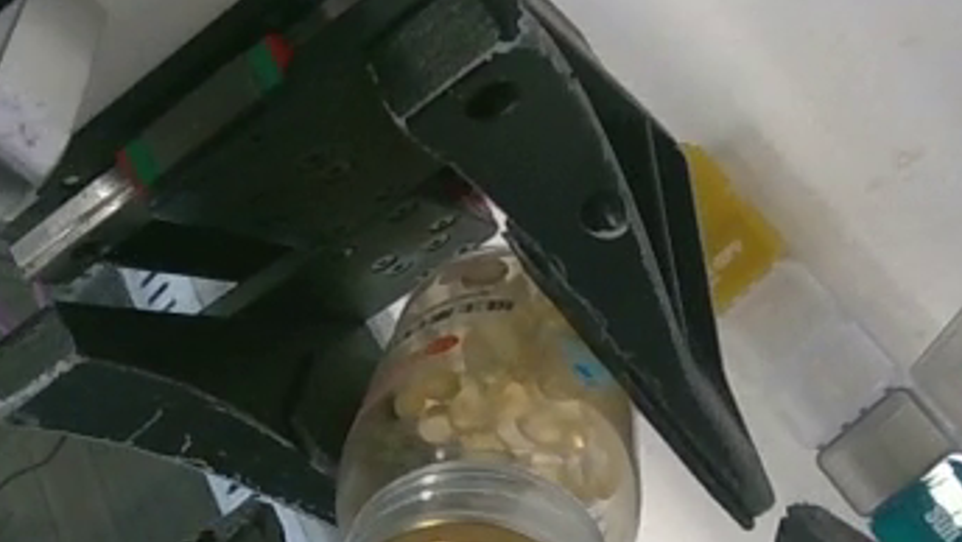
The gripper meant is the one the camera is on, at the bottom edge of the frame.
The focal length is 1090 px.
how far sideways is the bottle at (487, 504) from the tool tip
0.006 m to the left
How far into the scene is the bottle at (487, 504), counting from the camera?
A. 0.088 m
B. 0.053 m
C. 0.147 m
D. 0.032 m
C
